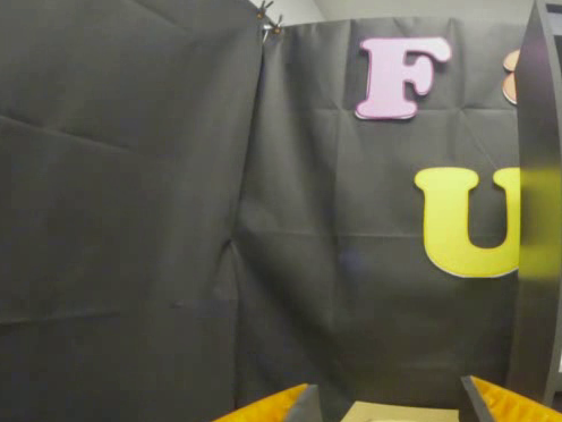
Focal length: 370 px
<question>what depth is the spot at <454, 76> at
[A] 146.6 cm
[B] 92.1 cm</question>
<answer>B</answer>
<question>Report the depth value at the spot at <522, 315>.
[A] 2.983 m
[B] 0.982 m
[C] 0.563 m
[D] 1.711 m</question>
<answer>C</answer>
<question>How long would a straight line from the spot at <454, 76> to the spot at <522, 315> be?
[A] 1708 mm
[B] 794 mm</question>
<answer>B</answer>
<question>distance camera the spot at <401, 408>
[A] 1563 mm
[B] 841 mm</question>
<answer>B</answer>
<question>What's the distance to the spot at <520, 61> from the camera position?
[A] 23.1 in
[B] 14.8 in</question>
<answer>A</answer>
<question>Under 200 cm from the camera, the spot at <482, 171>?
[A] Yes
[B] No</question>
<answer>A</answer>
